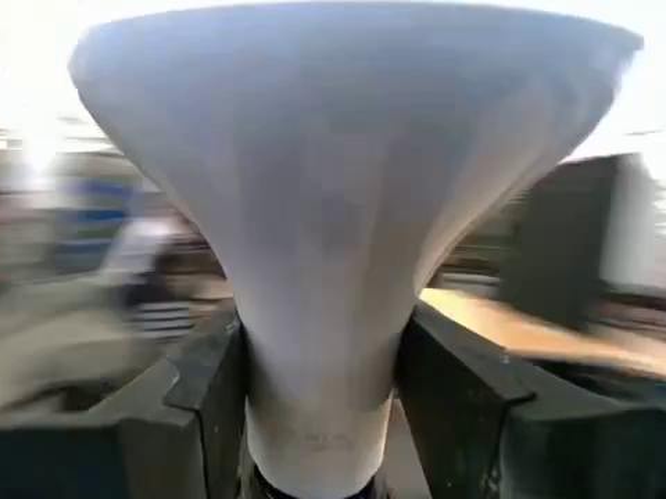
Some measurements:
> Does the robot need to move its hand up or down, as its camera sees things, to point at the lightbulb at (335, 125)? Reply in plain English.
Should be up.
